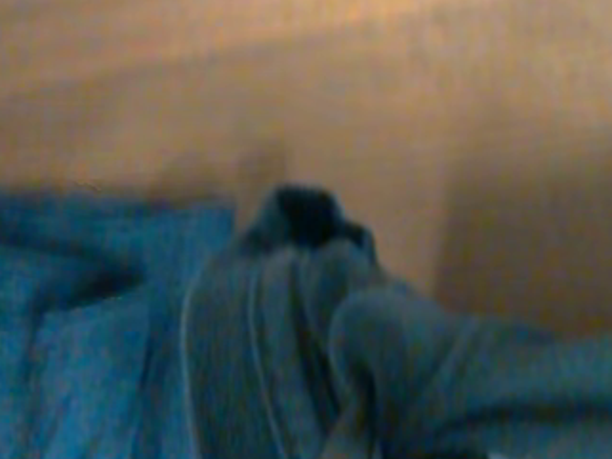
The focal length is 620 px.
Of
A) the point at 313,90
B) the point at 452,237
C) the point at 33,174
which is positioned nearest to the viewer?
the point at 452,237

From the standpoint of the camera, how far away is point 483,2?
0.334 meters

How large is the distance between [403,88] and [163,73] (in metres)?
0.145

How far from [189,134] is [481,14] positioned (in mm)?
181

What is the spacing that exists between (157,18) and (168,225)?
0.457ft

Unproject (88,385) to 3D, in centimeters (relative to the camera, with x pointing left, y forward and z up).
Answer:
(9.5, 30.0, -6.9)

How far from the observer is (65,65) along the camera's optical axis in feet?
1.309

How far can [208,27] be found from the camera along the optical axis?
0.377m

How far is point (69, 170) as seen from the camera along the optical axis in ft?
1.272

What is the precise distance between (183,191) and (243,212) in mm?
38

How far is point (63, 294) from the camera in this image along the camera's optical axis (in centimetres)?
33.6

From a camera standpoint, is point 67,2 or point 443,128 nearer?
point 443,128

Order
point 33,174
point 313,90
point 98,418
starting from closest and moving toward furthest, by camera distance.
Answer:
point 98,418, point 313,90, point 33,174

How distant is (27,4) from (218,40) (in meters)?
0.132

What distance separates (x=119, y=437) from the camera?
302 millimetres

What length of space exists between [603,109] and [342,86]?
145 millimetres

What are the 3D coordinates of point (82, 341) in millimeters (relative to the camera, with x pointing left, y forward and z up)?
(98, 301, -50)

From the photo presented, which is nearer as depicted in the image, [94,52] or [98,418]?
[98,418]

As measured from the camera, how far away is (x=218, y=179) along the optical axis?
1.187 feet

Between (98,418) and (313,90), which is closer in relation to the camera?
(98,418)

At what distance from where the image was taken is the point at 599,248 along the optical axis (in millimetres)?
300

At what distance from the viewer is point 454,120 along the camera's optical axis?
330 mm

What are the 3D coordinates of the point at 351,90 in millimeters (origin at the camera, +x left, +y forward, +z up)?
(-26, 348, 79)
